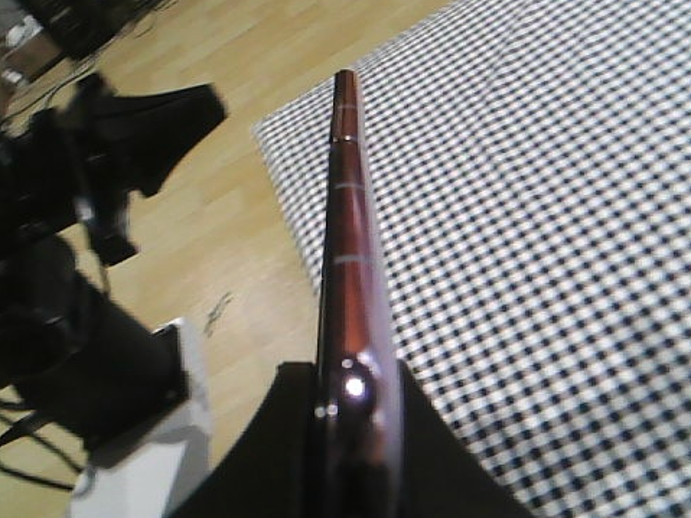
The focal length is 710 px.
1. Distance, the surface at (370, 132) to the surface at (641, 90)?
395 mm
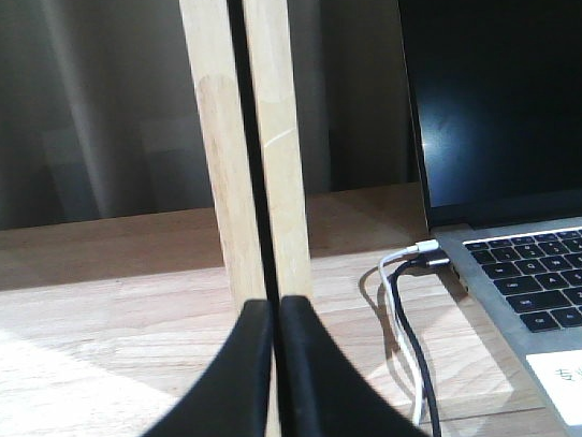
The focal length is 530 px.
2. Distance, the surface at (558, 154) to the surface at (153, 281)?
362 mm
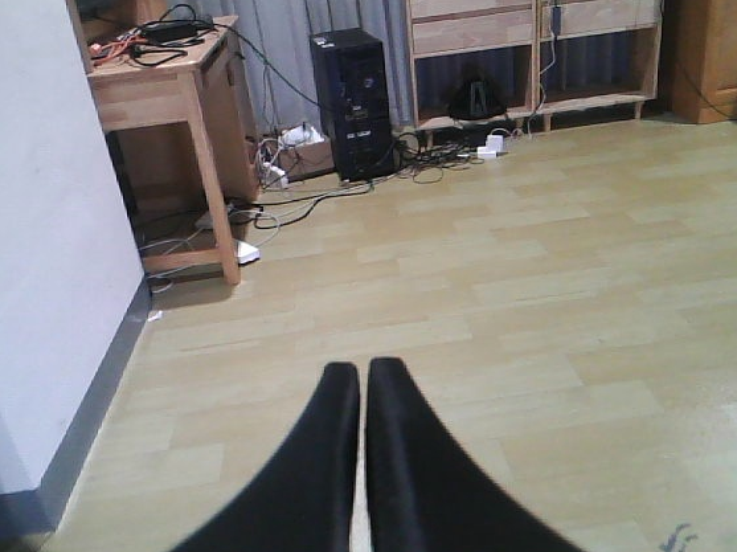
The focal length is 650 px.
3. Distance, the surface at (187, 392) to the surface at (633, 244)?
1426 mm
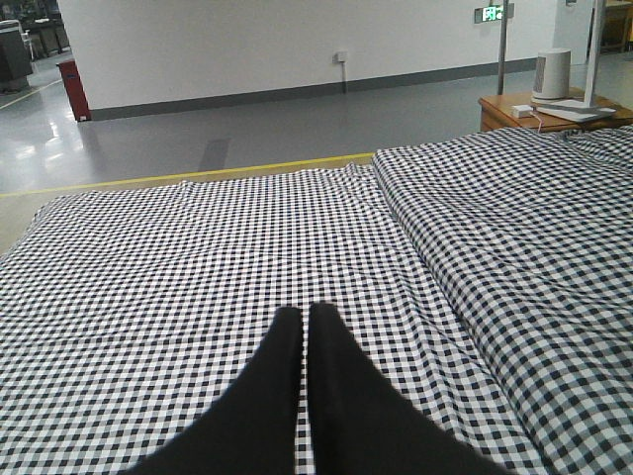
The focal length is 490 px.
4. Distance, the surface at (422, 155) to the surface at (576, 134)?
498 mm
